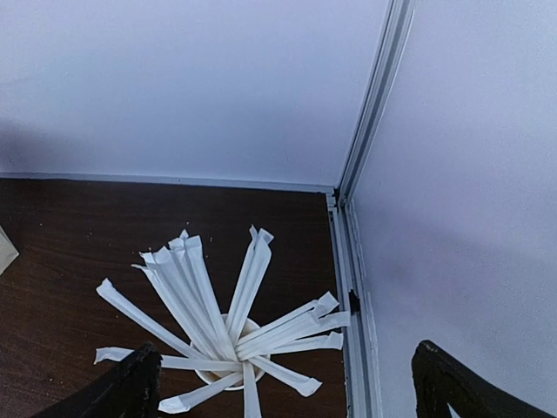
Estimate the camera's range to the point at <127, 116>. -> 50.0 centimeters
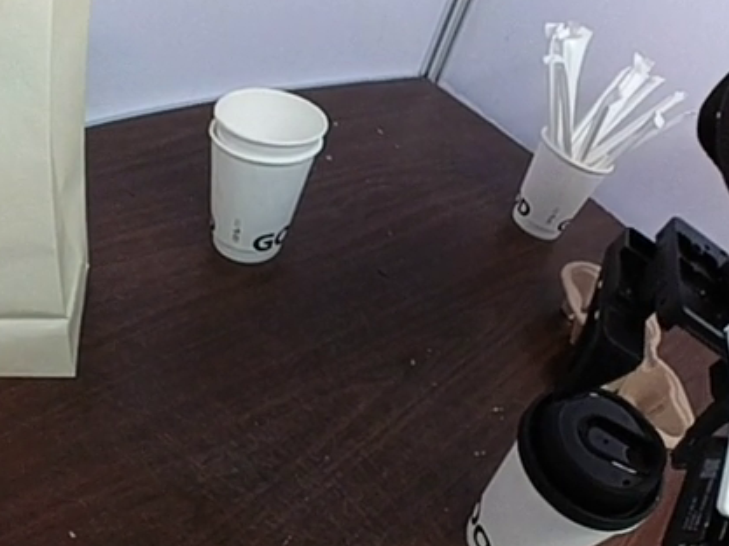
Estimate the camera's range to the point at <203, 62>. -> 68.5 centimeters
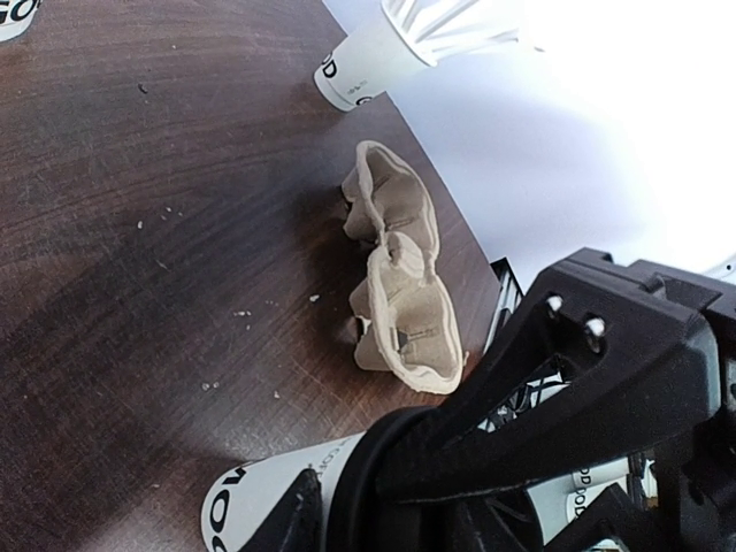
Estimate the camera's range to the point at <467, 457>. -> 7.5 centimeters
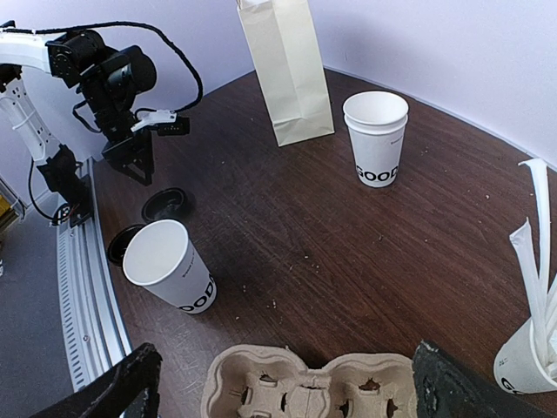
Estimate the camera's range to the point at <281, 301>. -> 35.2 centimeters
